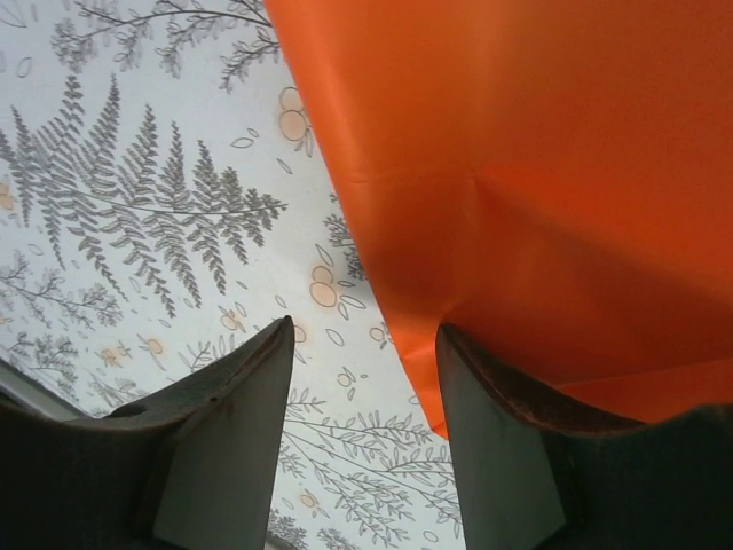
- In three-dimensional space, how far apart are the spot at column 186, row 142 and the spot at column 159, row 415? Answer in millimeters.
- My estimate is 122 millimeters.
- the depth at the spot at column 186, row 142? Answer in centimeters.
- It's 16.5 centimeters away.
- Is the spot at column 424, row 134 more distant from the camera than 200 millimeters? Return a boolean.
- false
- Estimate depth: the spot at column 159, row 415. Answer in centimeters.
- 7.2 centimeters.
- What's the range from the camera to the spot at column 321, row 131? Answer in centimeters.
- Maybe 13.5 centimeters.
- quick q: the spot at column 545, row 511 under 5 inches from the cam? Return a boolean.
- true
